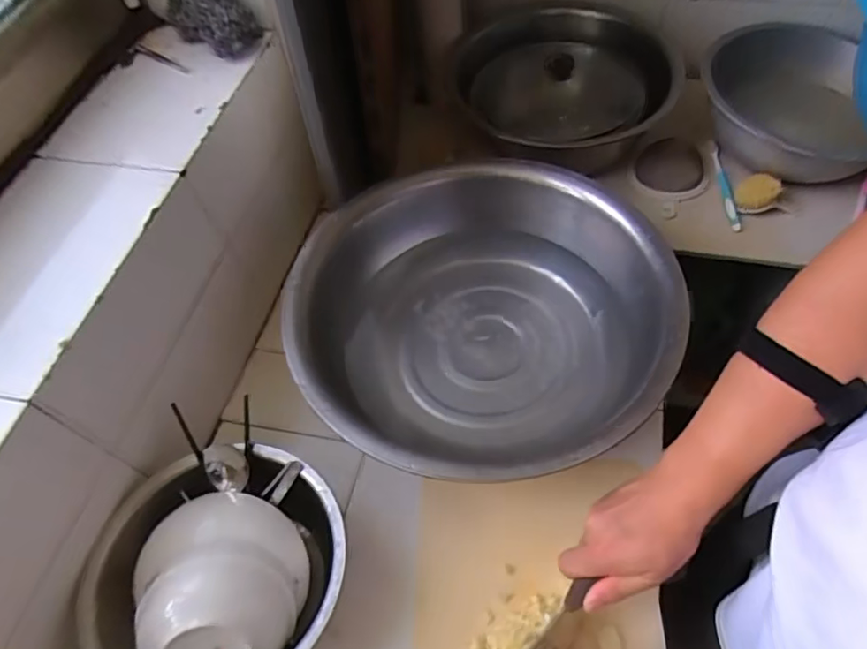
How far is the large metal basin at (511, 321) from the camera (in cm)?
63.1
